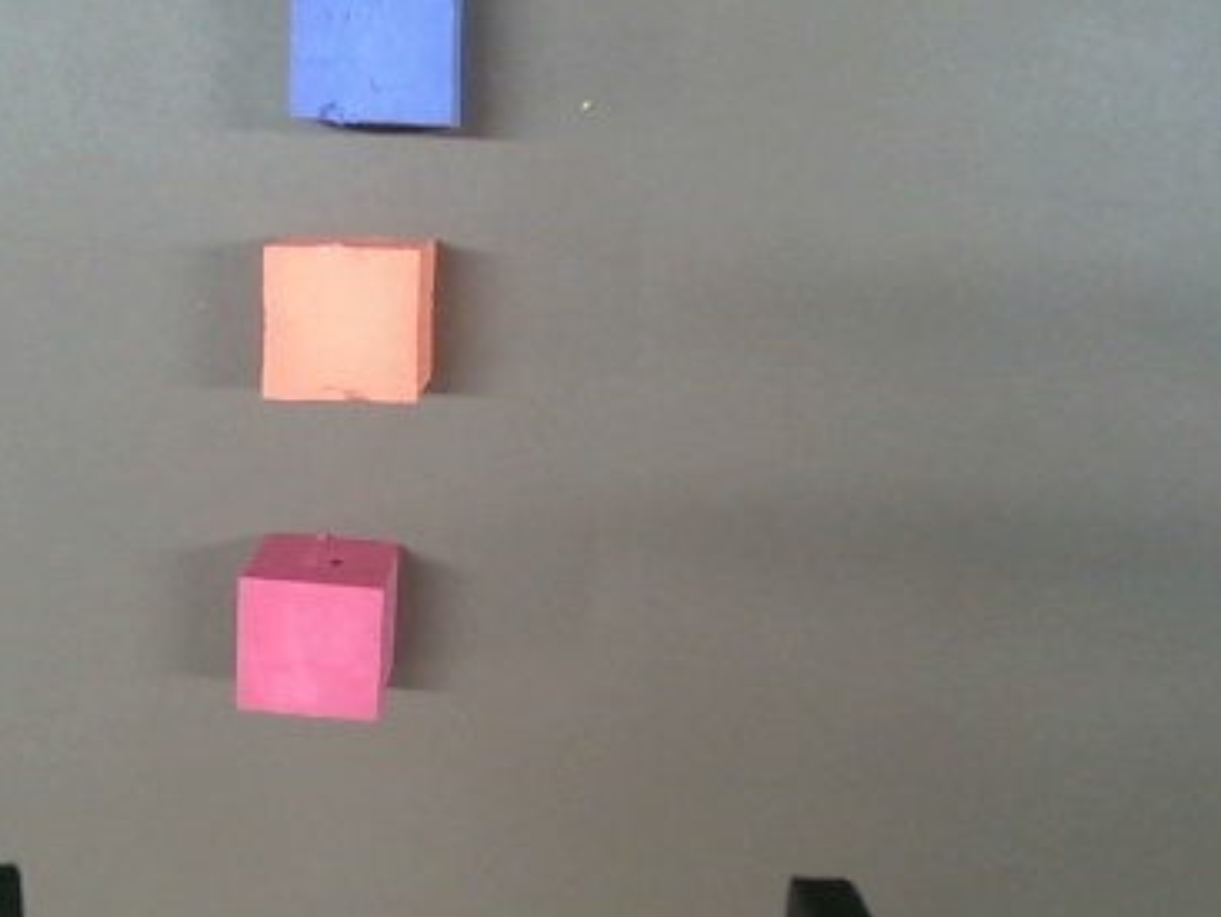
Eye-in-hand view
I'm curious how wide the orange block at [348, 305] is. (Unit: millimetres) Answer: 65
